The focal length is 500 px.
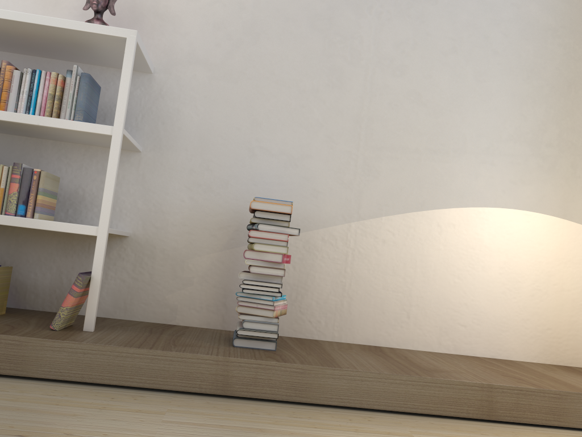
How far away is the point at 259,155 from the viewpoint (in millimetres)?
2829

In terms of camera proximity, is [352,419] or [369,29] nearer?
[352,419]

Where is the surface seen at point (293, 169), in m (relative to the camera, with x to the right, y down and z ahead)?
(0.01, -0.27, 2.84)

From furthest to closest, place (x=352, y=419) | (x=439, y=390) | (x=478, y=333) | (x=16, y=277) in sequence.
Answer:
(x=478, y=333)
(x=16, y=277)
(x=439, y=390)
(x=352, y=419)

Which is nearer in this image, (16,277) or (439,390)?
(439,390)

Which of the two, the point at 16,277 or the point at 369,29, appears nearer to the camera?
the point at 16,277

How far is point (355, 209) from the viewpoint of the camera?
286 centimetres

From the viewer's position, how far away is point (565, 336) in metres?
2.94

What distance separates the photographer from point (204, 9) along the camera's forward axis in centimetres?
286

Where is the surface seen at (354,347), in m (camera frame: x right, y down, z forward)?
(0.34, 0.68, 2.68)

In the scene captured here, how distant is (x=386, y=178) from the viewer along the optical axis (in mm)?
2894

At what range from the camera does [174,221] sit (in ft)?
9.05

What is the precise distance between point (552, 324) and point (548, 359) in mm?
200

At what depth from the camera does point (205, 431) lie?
64.6 inches

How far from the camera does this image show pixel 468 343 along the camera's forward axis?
2.87 meters

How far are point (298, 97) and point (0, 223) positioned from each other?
164cm

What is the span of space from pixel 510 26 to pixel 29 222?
2860 mm

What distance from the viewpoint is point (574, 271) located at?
297 centimetres

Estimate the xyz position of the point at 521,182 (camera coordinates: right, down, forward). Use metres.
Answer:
(1.36, -0.21, 2.97)

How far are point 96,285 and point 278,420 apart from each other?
102cm

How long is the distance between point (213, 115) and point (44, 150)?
924 mm

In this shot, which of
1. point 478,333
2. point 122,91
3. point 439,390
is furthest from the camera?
point 478,333

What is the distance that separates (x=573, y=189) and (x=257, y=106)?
1.94 m
